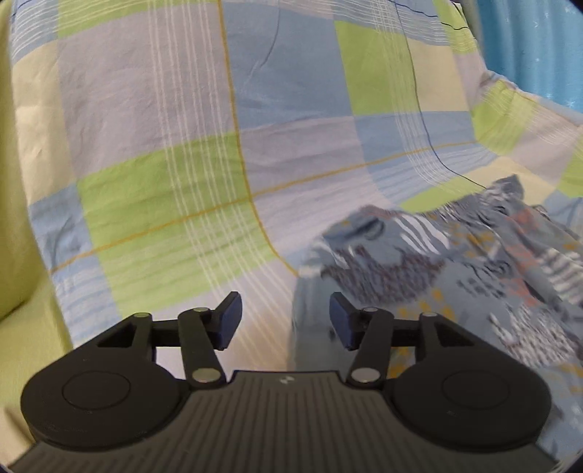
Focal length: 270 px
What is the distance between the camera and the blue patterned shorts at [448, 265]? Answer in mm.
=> 218 millimetres
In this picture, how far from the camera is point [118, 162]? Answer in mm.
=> 208 millimetres
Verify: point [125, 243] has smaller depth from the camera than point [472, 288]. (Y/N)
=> N
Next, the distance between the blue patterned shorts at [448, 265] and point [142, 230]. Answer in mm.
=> 285 millimetres
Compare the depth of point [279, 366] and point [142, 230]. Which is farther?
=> point [142, 230]
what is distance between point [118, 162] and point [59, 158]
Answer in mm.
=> 62 millimetres
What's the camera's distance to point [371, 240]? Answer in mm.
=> 253 millimetres
